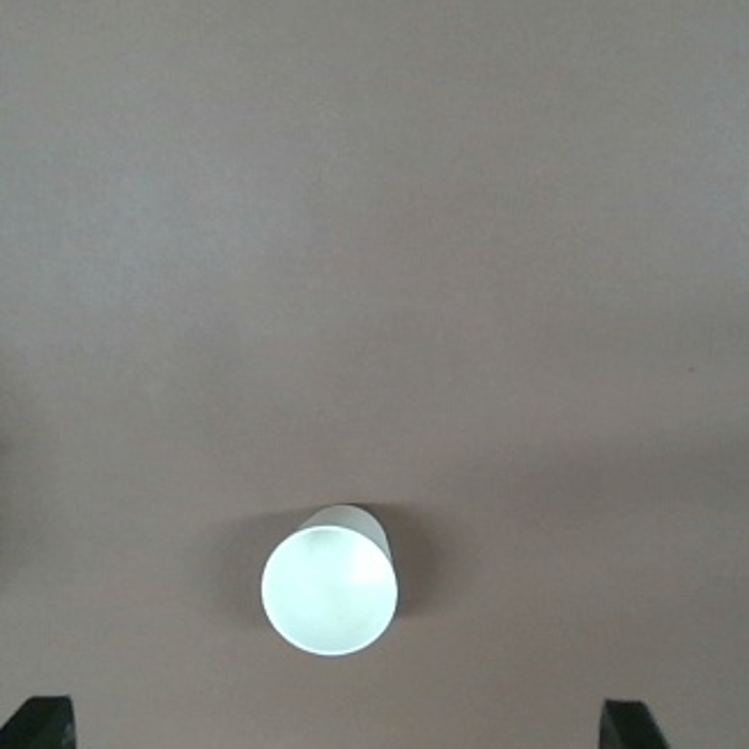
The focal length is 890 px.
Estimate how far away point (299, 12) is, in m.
0.532
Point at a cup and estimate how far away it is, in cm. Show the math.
Location: (331, 575)
Edges: (307, 519), (351, 650)
Apparent size = √((351 − 307)² + (650 − 519)²) = 138 px
Actual size ≈ 7.8 cm
Depth = focal length × actual size ÷ apparent size = 890 × 7.8 ÷ 138 = 50.3 cm
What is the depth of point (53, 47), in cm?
54.0
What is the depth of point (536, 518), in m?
0.577
